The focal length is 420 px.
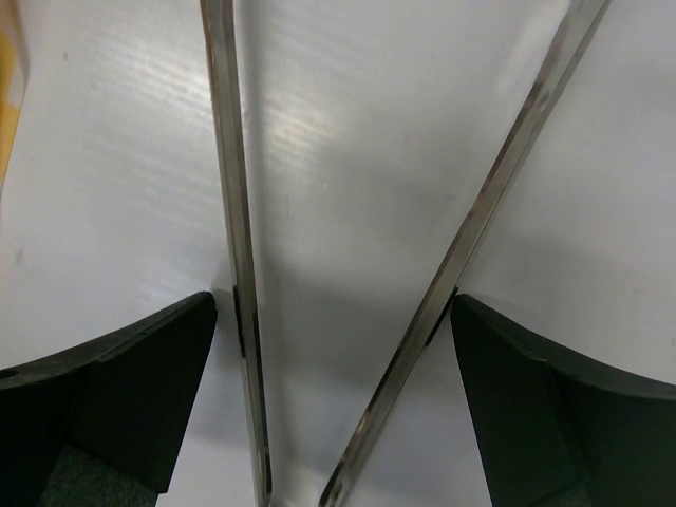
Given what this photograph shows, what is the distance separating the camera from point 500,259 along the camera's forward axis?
0.144m

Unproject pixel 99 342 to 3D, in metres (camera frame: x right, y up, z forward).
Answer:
(-0.059, -0.022, 0.097)

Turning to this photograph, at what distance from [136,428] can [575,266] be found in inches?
5.61

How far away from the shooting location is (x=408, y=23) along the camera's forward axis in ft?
0.423

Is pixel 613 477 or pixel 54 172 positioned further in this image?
pixel 54 172

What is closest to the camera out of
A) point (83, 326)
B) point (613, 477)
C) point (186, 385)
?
point (613, 477)

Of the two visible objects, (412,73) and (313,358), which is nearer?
(412,73)

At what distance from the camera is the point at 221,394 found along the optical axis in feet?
0.516

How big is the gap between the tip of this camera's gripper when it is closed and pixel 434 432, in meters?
0.065

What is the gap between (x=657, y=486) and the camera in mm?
55

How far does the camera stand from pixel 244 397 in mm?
157

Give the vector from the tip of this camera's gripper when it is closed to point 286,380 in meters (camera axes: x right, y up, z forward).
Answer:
(-0.017, -0.030, 0.006)

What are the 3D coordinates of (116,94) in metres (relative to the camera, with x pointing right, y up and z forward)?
(-0.076, 0.051, 0.135)

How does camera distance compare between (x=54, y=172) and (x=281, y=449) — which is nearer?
(x=54, y=172)

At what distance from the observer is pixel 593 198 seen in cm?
13.9

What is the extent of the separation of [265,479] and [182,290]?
0.083 meters

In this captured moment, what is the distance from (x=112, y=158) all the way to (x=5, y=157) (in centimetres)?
3.7

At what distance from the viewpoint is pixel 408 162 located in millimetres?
138

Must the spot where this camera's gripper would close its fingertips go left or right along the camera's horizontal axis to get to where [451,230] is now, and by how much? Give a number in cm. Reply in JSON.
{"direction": "right", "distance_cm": 4.2}

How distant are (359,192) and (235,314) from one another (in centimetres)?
6.3

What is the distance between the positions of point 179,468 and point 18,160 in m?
0.129

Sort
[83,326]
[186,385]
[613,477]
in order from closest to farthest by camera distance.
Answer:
1. [613,477]
2. [186,385]
3. [83,326]

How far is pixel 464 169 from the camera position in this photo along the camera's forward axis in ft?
0.453

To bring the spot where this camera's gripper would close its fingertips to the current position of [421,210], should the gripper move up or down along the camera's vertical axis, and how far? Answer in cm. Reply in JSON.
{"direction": "up", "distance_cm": 3.3}

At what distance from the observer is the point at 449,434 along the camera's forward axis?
0.159 meters

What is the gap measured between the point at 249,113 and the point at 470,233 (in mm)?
84

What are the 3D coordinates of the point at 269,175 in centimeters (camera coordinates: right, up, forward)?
(-2.6, 2.5, 14.0)
